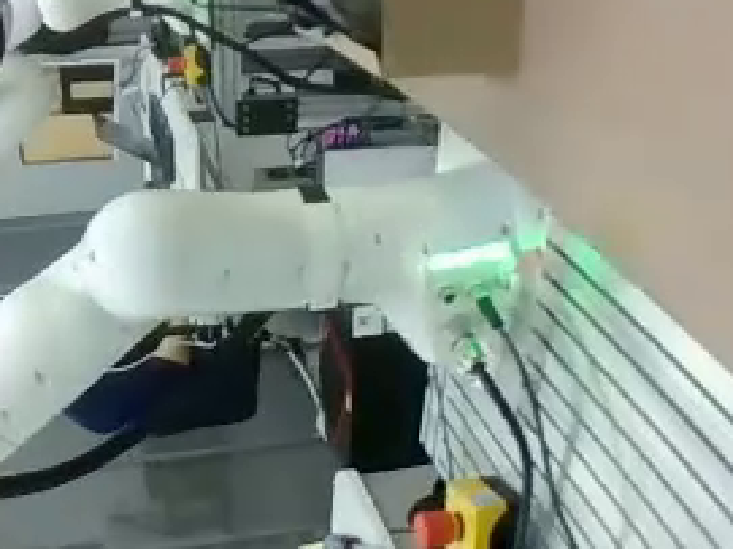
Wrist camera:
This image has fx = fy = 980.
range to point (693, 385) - 2 feet
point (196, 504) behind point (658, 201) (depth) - 12 feet
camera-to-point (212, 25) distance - 8 feet
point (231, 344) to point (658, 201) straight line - 8 feet
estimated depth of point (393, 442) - 8 feet
